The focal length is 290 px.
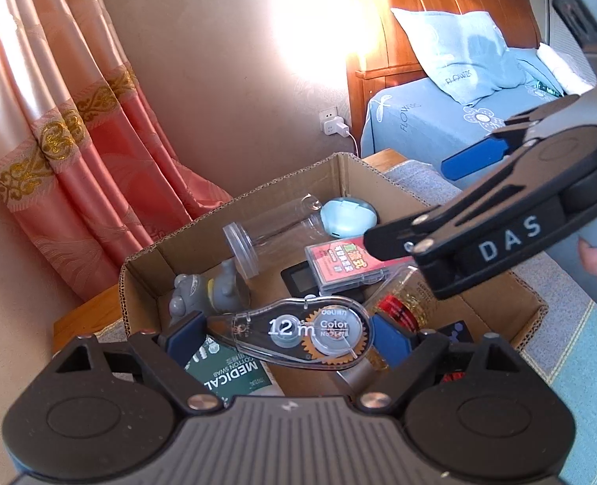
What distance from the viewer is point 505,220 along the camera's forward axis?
0.064 meters

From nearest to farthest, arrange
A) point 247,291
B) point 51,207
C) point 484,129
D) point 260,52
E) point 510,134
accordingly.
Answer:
point 510,134, point 247,291, point 51,207, point 484,129, point 260,52

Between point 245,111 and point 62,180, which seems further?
point 245,111

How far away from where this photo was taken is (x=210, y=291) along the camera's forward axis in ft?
0.751

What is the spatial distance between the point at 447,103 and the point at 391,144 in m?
0.242

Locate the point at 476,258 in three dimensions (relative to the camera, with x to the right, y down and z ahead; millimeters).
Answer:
(50, 4, 72)

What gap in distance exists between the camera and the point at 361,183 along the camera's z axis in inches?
11.59

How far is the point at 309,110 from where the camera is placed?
3.424ft

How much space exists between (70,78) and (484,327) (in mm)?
642

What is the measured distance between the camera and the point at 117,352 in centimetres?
7.7

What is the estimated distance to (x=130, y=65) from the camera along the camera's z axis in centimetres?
57.7

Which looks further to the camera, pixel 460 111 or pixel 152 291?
pixel 460 111

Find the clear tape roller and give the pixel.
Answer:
(296, 331)

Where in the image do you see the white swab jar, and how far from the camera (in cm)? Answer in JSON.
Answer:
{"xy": [234, 375], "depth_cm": 16.4}

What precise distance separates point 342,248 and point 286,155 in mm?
923

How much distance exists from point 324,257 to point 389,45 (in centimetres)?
92.5

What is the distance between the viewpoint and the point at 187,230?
25.8 centimetres

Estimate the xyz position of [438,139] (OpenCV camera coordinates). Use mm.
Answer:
(382, -280, 702)

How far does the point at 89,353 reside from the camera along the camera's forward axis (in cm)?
7.0
